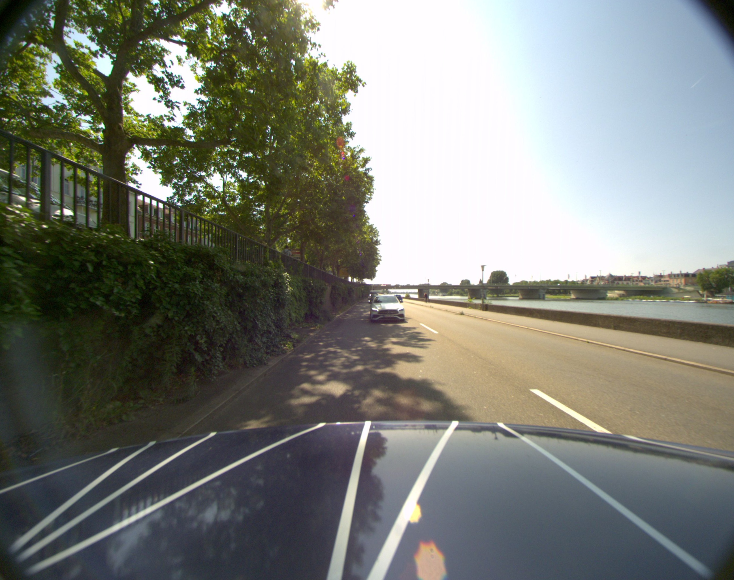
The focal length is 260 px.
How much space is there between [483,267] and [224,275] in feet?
70.5

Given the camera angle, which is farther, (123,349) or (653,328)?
(653,328)

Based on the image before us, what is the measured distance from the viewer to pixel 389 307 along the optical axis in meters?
14.6

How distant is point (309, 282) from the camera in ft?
41.5

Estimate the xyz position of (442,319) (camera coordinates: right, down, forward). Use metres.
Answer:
(4.69, 1.67, 16.26)

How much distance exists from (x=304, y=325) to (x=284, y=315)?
12.9ft

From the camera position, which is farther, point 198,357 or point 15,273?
point 198,357

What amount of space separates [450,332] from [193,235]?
30.4ft

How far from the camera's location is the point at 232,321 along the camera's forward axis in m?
5.26

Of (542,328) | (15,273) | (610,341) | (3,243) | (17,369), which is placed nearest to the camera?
(3,243)

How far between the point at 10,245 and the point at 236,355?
355cm

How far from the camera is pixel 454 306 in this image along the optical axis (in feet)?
99.0

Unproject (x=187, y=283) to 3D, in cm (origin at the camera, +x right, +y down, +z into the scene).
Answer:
(-269, -13, 383)

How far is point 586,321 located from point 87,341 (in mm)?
15814

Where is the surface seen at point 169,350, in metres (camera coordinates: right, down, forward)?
(-2.76, 0.80, 3.57)

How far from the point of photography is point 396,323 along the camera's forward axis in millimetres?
13954

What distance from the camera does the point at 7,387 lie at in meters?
2.38

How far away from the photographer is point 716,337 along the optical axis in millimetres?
7335

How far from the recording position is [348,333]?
35.4 ft

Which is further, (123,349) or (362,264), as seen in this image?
(362,264)

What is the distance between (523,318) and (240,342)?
16.8 metres

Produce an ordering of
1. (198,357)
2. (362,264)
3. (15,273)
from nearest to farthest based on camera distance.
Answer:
(15,273)
(198,357)
(362,264)

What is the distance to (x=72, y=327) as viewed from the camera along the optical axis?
283 cm
